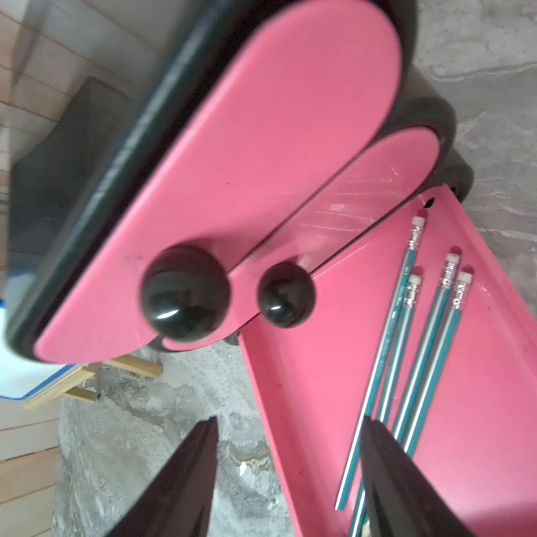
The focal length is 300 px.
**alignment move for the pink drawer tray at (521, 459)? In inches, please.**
right: 4.7 inches and down: 2.6 inches

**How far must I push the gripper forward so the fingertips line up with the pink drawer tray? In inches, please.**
1.4 inches

